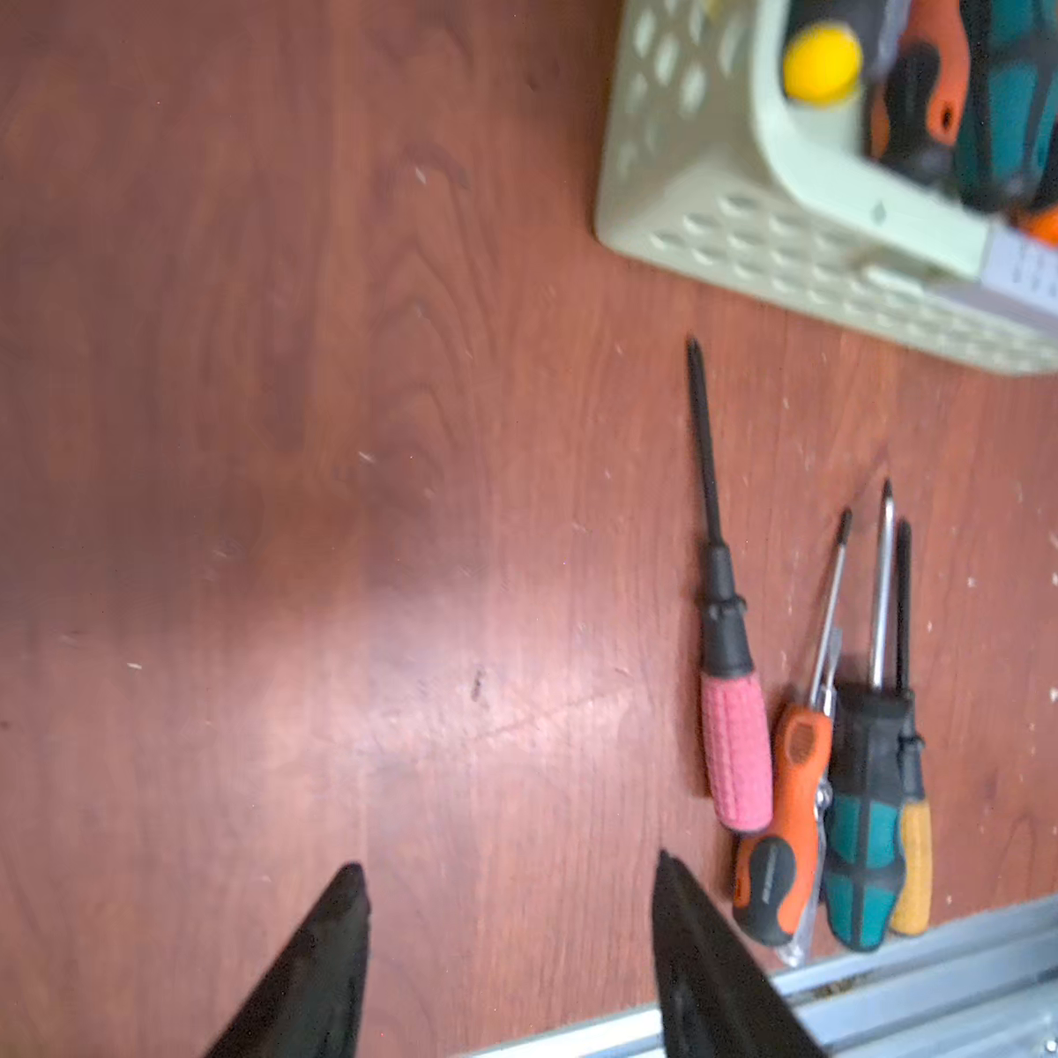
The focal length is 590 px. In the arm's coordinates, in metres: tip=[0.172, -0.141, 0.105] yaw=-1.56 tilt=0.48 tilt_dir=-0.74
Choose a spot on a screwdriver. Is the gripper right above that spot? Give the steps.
Screwdriver: at (732, 696)
Spot straight below the gripper: (417, 671)
Gap right in the image ~ 0.104 m
Gap up in the image ~ -0.014 m
Image right, in the arm's axes = (cos(yaw), sin(yaw)) = (cos(-1.56), sin(-1.56)) = (0.011, -1.000)
Image up, in the arm's axes = (-sin(yaw), cos(yaw)) = (1.000, 0.011)
Move = gap right * image right + gap up * image up = 0.104 * (0.011, -1.000) + (-0.014) * (1.000, 0.011) = (-0.013, -0.104) m
Goal = tip + move = (0.172, -0.141) + (-0.013, -0.104) = (0.159, -0.245) m
Distance to move = sqrt((-0.013)**2 + (-0.104)**2) = 0.105 m
Lined up (within 0.02 m)? 0.105 >= 0.02, so no
